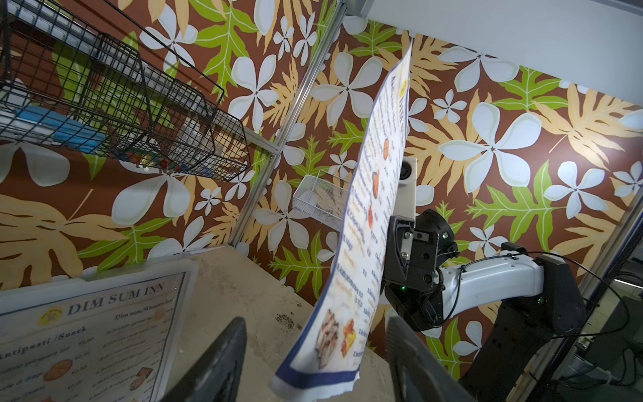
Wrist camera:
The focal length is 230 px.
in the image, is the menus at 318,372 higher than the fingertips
No.
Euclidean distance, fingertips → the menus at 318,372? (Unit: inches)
About 0.7 inches.
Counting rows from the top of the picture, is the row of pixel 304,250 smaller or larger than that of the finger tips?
The row number is smaller for pixel 304,250.
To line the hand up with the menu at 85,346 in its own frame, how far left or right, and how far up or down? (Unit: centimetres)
The gripper should go 20.6 centimetres left and 10.9 centimetres down.
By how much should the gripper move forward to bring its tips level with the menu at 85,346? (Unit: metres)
Around 0.059 metres forward.
